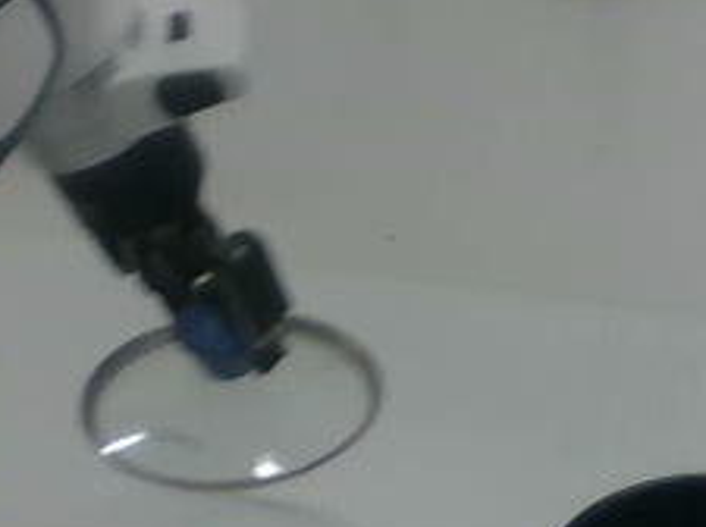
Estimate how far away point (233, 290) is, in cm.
95.8
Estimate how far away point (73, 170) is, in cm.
93.0
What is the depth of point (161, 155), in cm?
92.9
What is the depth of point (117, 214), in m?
0.939
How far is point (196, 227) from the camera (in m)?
0.961
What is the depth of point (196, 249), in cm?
96.0
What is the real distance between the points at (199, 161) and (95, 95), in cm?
8.8
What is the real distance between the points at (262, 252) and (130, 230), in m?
0.067
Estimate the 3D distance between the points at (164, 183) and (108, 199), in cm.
2.9
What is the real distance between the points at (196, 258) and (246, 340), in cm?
6.5
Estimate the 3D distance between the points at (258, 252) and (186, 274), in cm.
4.9
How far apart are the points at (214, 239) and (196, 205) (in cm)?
2.0
